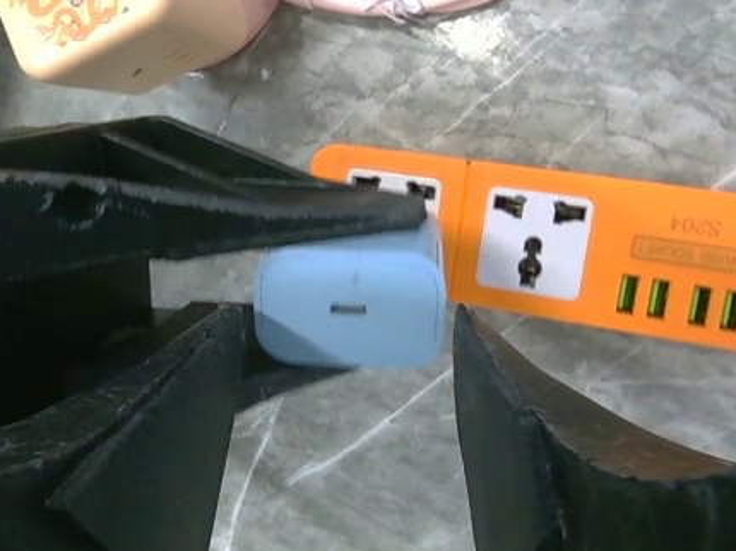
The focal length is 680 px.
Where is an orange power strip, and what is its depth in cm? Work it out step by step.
Location: (690, 264)
Edge pixels: (541, 316), (561, 172)
Size in pixels = √((561 − 541)² + (316 − 172)²) = 145 px
Physical size ≈ 4.8 cm
Distance from the camera = focal length × physical size / size in pixels = 680 × 4.8 / 145 = 22.5 cm
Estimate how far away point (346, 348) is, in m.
0.149
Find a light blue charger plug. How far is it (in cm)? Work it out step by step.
Location: (348, 302)
Edge pixels: (255, 308), (444, 290)
Size in pixels = √((444 − 255)² + (308 − 290)²) = 190 px
Physical size ≈ 4.2 cm
Distance from the camera = focal length × physical size / size in pixels = 680 × 4.2 / 190 = 15.0 cm
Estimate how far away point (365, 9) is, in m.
0.241
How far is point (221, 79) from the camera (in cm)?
27.7
